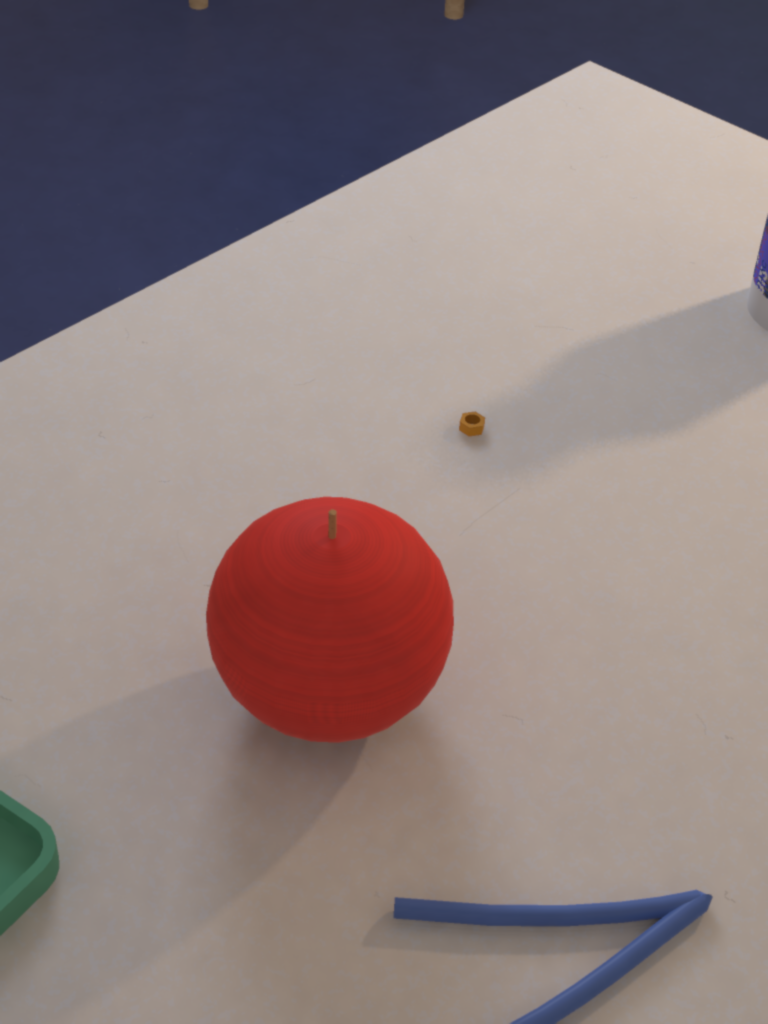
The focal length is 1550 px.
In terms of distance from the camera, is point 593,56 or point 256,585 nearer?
point 256,585

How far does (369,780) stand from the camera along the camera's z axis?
507 mm

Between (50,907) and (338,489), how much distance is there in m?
0.21

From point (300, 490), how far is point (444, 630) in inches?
5.33

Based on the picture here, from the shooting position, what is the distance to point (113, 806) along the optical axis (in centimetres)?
49.6

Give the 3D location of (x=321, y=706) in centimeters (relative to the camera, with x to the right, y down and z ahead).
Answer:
(-1.9, 6.0, 47.7)

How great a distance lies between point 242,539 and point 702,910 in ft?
0.60

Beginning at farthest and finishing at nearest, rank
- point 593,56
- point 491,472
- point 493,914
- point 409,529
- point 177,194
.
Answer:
point 593,56, point 177,194, point 491,472, point 409,529, point 493,914

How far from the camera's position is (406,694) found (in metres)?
0.49

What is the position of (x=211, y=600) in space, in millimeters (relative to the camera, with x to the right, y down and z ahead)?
(-55, 28, 495)

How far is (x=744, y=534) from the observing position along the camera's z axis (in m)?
0.60

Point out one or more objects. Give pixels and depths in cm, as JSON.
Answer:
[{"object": "nut", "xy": [472, 423], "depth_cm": 64.2}]

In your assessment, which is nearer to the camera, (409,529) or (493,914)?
(493,914)

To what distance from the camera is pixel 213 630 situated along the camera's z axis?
491 millimetres

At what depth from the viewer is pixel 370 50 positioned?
7.302 ft

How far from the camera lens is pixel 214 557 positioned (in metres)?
0.58

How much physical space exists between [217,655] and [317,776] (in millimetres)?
54

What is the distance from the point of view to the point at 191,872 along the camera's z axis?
479mm
